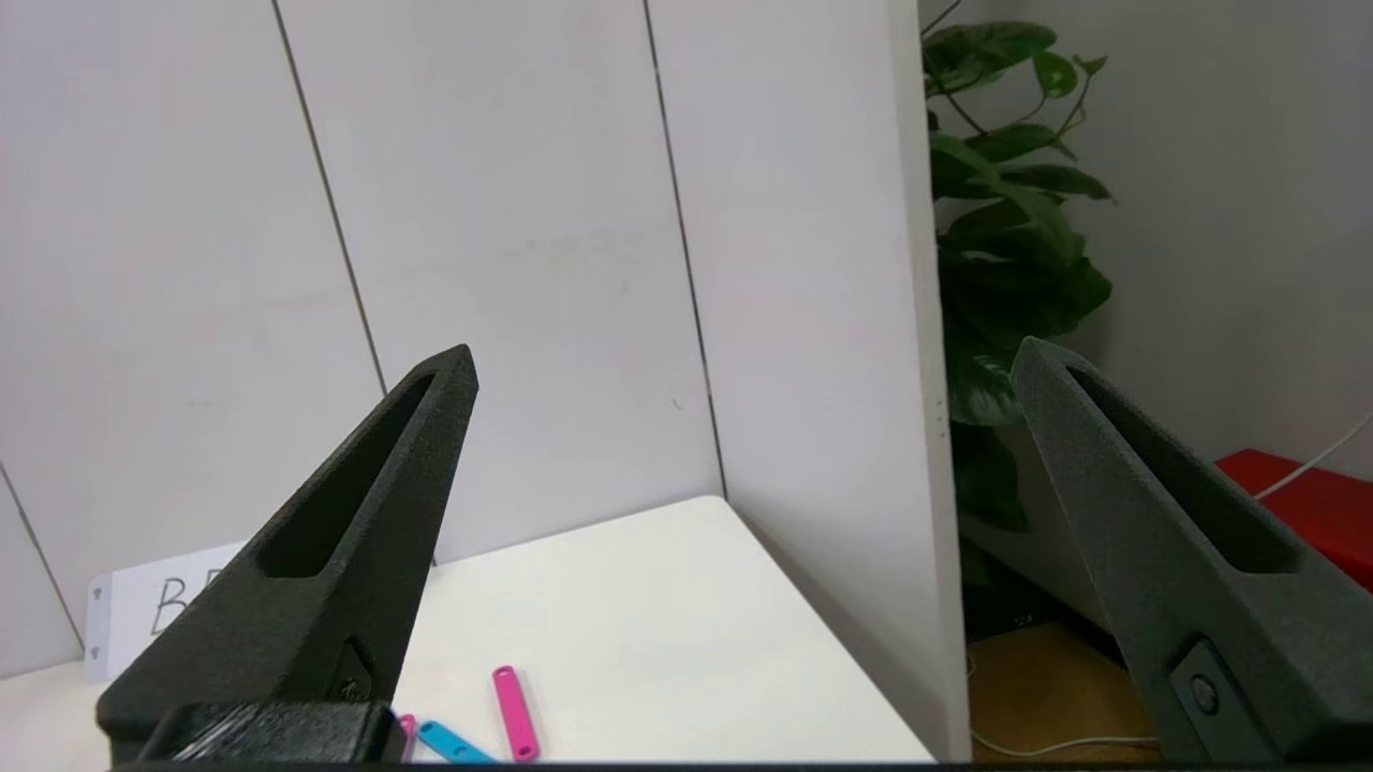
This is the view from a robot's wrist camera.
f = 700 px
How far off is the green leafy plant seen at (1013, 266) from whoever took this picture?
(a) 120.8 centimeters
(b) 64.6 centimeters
(a) 120.8 centimeters
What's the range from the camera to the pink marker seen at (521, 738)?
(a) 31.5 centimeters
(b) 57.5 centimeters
(b) 57.5 centimeters
